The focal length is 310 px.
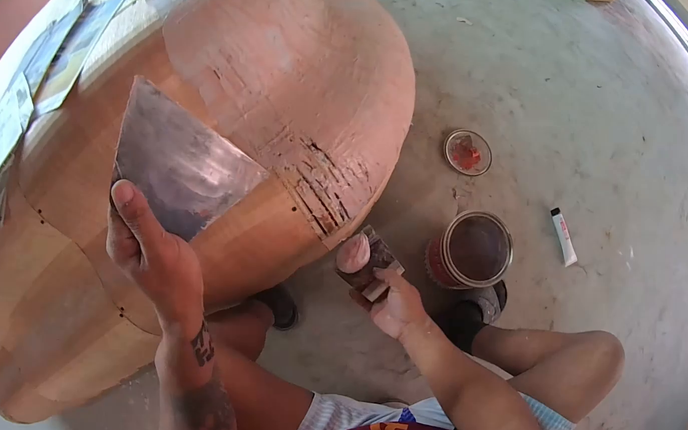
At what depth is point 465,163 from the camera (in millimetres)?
825

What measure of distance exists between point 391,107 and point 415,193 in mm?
376

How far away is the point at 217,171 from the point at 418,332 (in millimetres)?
353

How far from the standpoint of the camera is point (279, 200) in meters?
0.438

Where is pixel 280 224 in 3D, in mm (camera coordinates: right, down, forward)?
(-94, 14, 454)

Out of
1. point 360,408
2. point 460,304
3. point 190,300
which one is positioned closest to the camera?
point 190,300

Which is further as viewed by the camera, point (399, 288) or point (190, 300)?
point (399, 288)

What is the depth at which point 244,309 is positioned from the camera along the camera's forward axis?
58.3 centimetres

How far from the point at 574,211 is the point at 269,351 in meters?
0.991

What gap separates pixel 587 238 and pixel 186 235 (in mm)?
1036

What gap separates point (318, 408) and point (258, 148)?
393mm

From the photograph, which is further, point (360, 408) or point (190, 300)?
point (360, 408)

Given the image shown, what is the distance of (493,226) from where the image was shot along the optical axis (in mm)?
656

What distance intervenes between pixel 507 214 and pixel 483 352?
417 millimetres

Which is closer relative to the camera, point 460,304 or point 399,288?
point 399,288

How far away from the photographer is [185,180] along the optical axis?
8.64 inches

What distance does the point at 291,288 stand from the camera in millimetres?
755

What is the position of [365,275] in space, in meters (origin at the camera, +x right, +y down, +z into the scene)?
(0.035, 0.099, 0.502)

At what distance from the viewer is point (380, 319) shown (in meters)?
0.481

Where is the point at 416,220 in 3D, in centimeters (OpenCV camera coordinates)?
(19.3, 1.3, 81.0)

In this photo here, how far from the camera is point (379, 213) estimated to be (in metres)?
0.820

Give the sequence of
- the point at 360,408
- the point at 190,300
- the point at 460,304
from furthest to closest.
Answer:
1. the point at 460,304
2. the point at 360,408
3. the point at 190,300

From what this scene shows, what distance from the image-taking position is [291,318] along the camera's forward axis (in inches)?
28.06
